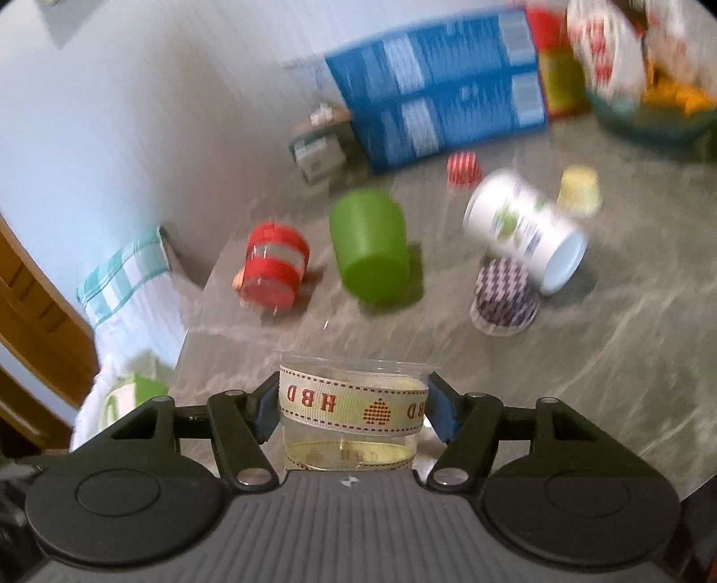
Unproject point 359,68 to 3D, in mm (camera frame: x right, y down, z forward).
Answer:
(7, -300, 363)

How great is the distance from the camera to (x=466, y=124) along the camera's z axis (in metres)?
0.42

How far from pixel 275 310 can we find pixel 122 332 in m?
0.75

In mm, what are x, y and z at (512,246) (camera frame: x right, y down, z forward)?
(106, -34, 204)

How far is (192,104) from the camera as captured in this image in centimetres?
57.3

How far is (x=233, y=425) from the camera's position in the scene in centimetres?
7.7

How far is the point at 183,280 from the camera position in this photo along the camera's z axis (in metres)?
0.74

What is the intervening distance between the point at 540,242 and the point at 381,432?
15.9 cm

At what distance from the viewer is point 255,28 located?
0.49m

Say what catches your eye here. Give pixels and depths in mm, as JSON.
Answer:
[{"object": "checked paper cup", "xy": [504, 296], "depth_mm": 196}]

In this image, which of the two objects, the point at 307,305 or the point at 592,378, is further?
the point at 307,305

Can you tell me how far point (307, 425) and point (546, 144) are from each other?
0.46m

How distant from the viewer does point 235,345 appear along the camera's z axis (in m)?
0.32

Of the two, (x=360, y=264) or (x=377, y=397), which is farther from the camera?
(x=360, y=264)

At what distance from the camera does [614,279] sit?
0.19m

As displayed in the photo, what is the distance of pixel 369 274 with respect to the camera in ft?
0.84

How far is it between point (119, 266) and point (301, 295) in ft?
2.31

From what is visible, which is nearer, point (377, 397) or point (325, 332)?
point (377, 397)
